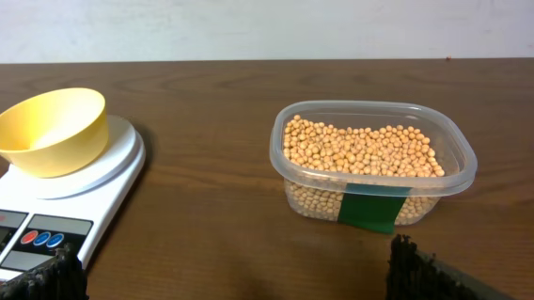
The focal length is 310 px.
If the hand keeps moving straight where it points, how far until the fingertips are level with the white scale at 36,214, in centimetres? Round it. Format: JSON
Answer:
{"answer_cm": 18}
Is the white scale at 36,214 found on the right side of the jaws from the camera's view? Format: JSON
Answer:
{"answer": false}
